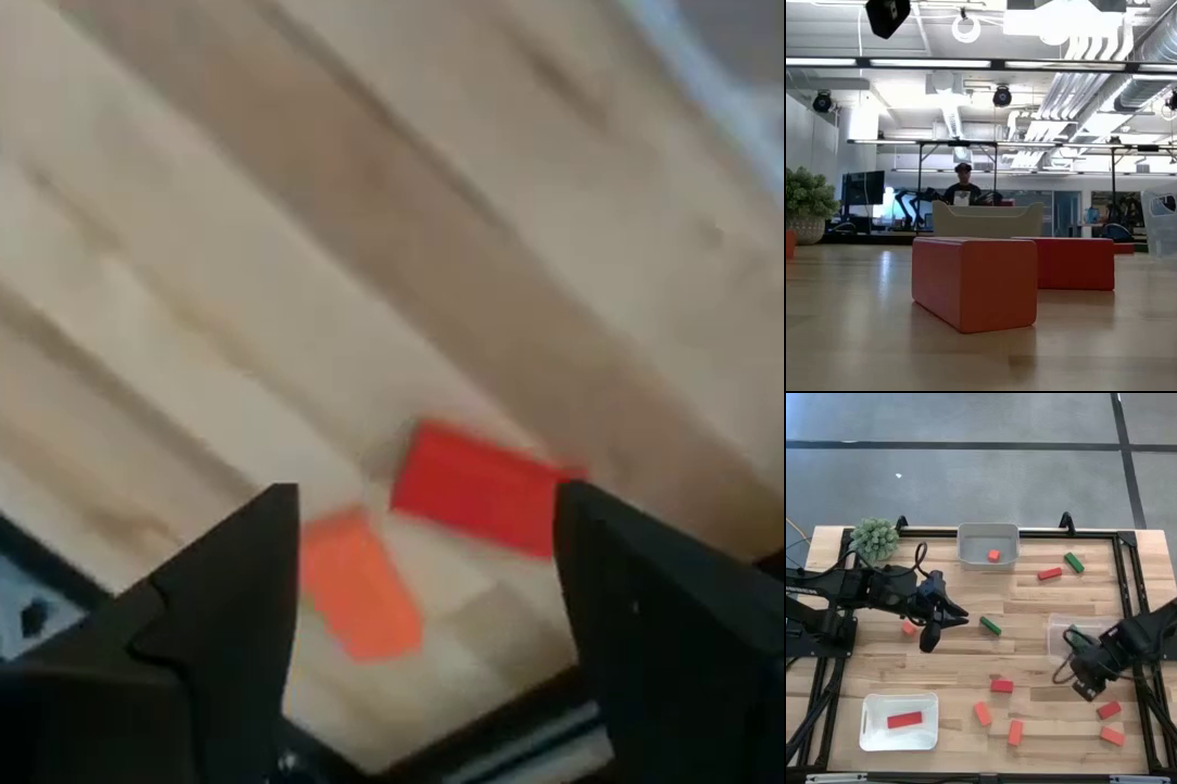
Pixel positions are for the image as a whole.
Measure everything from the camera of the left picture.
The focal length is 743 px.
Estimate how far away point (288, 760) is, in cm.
35.0
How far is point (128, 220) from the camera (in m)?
0.241
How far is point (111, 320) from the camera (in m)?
0.261
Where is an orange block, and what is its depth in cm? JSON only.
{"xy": [356, 586], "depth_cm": 29.2}
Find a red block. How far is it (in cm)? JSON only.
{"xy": [486, 486], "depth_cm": 25.4}
